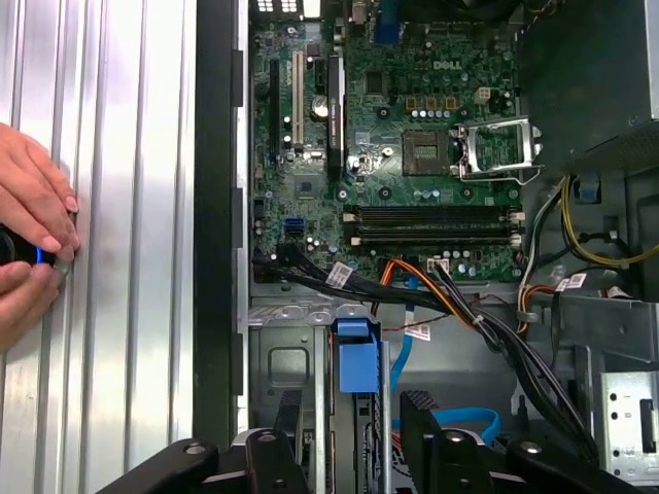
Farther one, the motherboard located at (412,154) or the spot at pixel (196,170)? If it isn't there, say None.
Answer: motherboard located at (412,154)
